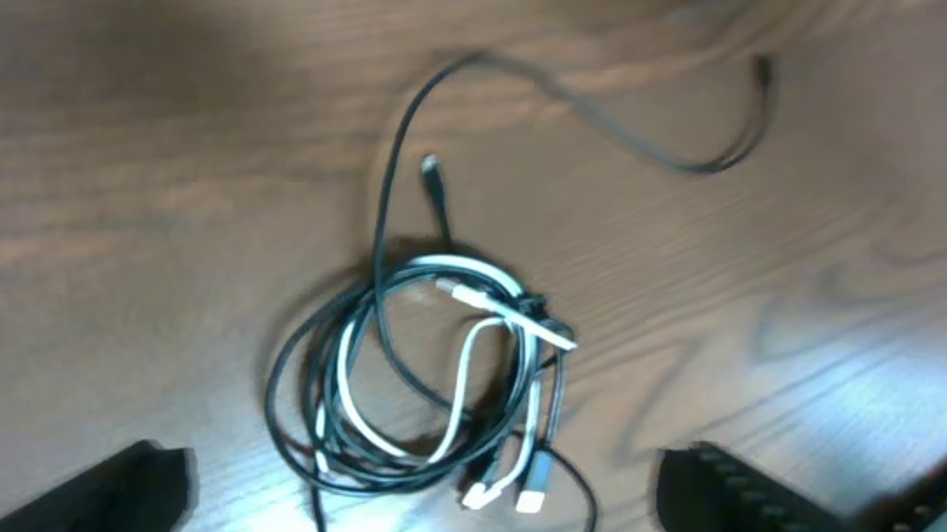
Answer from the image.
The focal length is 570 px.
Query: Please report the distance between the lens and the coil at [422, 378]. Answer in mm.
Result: 329 millimeters
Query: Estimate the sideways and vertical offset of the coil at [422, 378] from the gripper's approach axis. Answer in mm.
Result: 2 millimeters to the left, 127 millimeters down
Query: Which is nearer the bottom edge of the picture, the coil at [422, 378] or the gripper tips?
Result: the gripper tips
